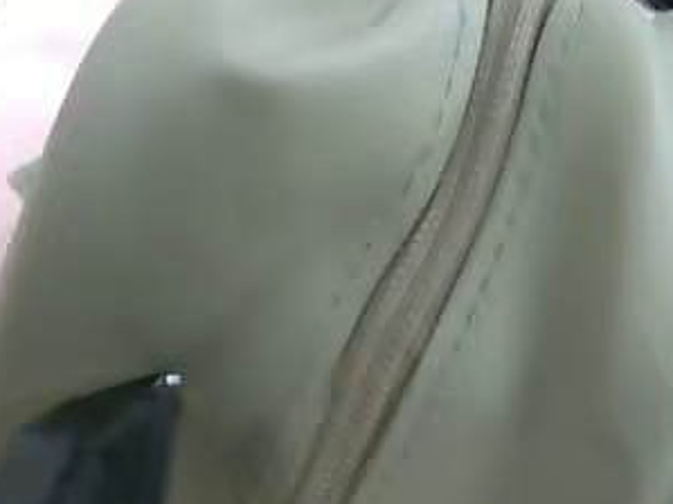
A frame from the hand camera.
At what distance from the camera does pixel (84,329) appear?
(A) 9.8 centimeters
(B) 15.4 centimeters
(A)
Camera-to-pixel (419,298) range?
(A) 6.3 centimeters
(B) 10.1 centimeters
(B)
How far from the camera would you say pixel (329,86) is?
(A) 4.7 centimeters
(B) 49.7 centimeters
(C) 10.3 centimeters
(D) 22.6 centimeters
(C)
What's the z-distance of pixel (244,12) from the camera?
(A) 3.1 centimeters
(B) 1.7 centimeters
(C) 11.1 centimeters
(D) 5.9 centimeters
(C)
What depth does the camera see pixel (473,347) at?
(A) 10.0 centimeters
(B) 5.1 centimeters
(A)
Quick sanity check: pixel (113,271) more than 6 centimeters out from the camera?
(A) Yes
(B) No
(A)
